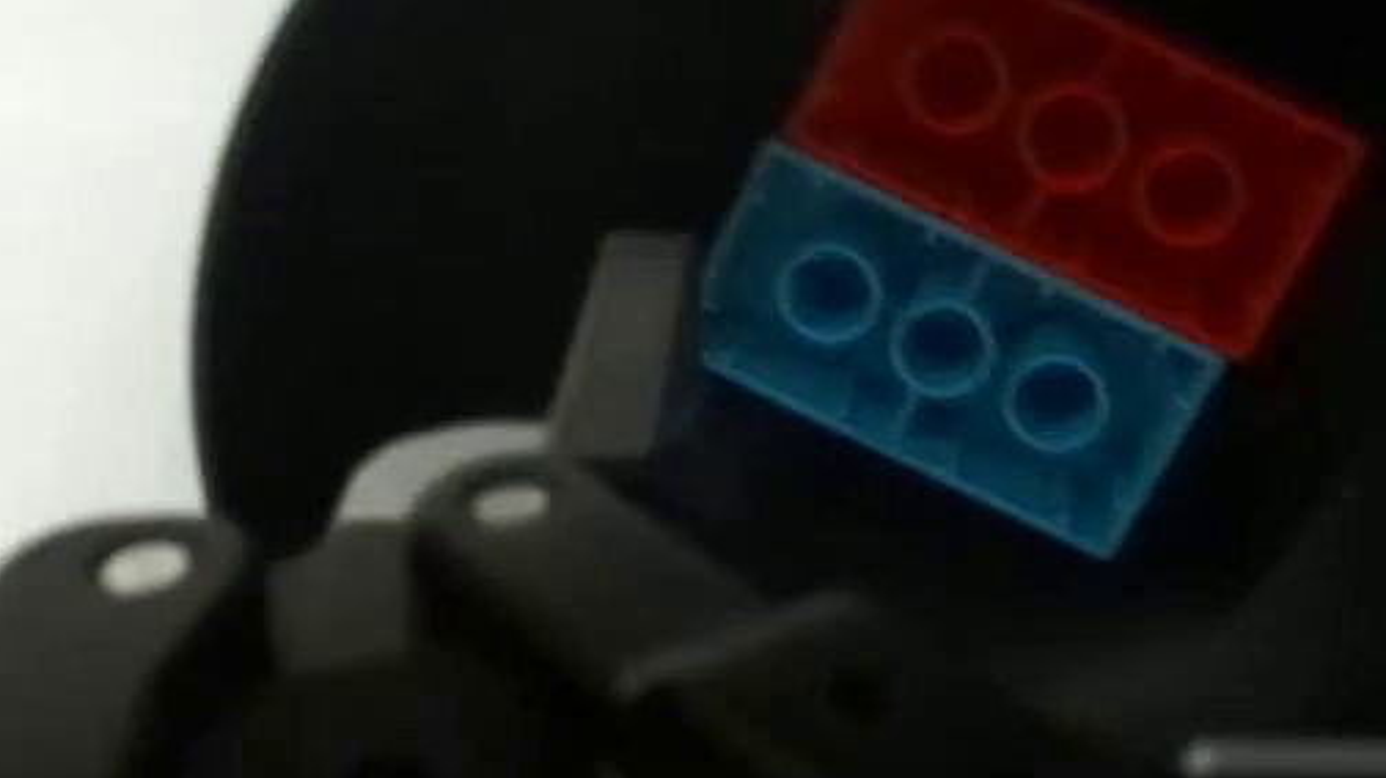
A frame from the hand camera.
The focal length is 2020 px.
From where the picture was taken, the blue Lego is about 25.6 cm away.
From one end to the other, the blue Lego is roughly 6.3 cm.
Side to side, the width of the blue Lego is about 3.0 cm.
